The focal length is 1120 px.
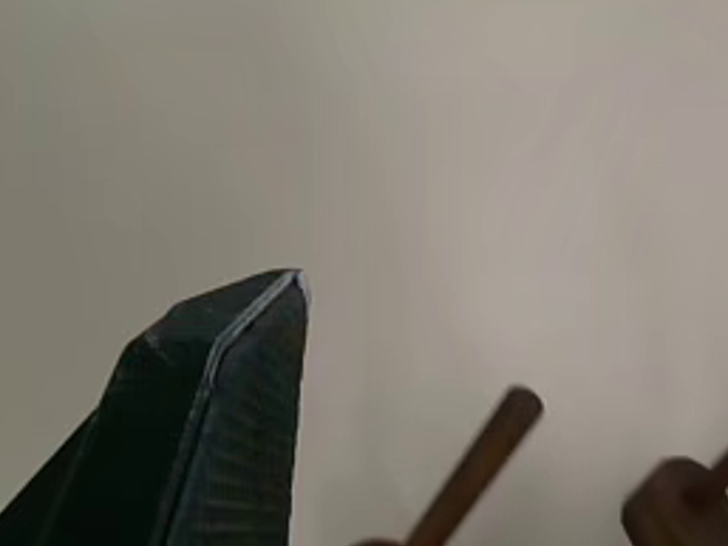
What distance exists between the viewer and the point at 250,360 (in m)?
0.084

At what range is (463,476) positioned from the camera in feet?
0.739

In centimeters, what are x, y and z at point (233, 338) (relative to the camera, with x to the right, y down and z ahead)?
(-0.9, 0.5, 8.3)

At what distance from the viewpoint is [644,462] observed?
1.043 ft

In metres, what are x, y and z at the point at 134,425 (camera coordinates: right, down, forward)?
(-0.014, 0.010, 0.073)

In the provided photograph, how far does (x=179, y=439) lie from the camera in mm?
72

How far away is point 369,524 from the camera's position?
0.921 ft

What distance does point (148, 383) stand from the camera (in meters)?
0.077

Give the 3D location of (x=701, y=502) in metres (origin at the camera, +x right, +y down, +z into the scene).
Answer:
(0.090, 0.062, 0.296)

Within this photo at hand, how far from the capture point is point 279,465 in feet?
0.296

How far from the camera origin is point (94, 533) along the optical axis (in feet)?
0.219

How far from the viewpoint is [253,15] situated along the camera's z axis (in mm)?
390
